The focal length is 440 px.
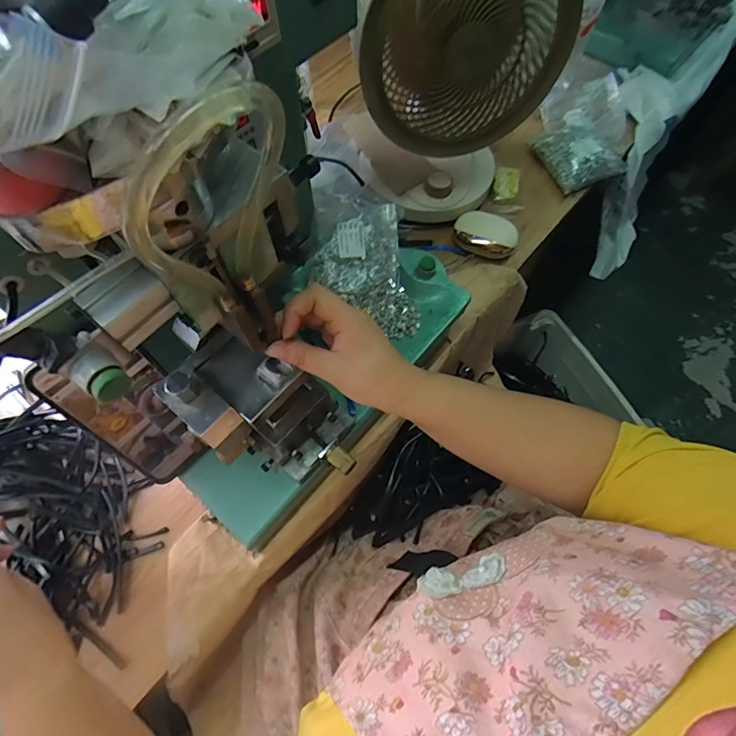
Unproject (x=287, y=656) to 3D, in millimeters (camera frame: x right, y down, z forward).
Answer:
(-83, 298, 454)

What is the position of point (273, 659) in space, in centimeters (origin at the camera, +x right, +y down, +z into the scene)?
(-9.8, 30.0, 45.4)

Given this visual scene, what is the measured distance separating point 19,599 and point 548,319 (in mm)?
1097

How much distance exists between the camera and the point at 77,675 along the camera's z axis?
290mm

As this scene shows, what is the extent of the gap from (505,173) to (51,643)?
71.9cm

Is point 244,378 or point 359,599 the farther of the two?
point 359,599

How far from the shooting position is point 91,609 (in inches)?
16.99

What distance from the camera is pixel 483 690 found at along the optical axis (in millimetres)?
237

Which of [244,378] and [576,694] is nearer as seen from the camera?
[576,694]

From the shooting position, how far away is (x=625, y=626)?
0.228 meters

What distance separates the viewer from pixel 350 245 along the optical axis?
0.498m

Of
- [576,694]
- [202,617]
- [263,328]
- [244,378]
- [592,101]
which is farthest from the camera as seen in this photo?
[592,101]

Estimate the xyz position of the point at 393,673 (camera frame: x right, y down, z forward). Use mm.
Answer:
(15, 184, 266)

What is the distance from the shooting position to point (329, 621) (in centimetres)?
45.9

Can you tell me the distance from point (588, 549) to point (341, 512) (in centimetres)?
35.7

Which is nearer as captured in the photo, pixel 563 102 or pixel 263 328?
pixel 263 328

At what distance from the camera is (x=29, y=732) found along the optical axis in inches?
10.46

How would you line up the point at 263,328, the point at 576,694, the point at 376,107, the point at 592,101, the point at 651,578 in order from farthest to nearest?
the point at 592,101 > the point at 376,107 > the point at 263,328 > the point at 651,578 > the point at 576,694

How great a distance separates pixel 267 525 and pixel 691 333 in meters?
1.630

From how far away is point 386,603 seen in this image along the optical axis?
16.49 inches

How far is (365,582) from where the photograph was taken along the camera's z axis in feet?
1.558

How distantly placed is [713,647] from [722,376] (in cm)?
156.3

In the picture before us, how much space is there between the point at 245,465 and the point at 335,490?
10.8 centimetres
